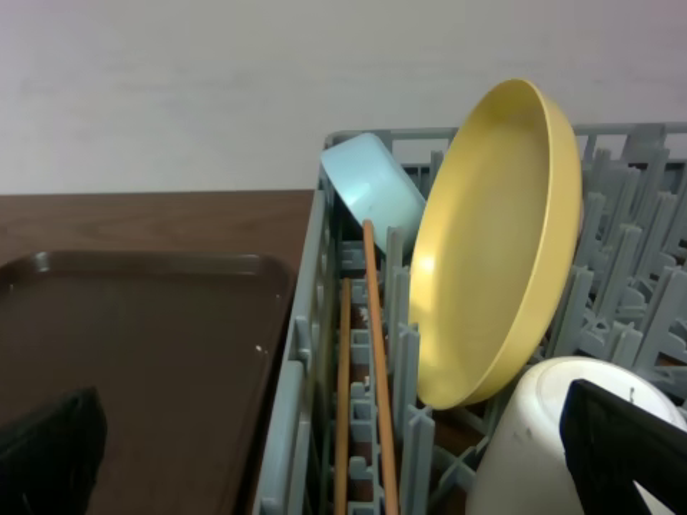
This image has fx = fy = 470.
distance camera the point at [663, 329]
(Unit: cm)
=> 29.0
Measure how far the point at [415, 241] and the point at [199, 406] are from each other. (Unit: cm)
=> 19.7
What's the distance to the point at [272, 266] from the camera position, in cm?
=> 43.7
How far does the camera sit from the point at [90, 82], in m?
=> 0.545
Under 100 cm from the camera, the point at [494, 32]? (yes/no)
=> Yes
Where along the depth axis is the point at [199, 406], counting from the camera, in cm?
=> 30.3
